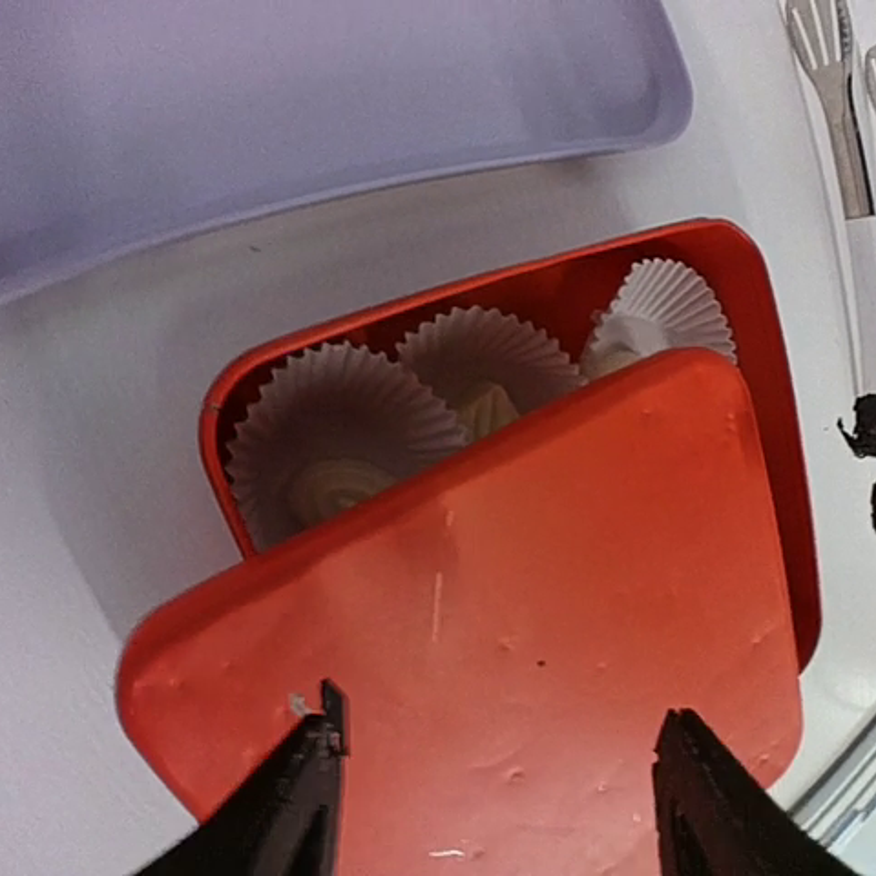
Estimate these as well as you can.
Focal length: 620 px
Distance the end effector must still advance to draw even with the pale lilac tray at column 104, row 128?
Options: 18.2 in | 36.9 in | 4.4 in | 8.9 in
4.4 in
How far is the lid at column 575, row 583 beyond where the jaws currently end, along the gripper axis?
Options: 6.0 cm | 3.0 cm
6.0 cm
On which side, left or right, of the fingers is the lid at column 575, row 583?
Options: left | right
right
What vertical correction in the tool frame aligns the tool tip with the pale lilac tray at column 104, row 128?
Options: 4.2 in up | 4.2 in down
4.2 in up
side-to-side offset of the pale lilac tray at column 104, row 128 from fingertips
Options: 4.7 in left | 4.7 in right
4.7 in left
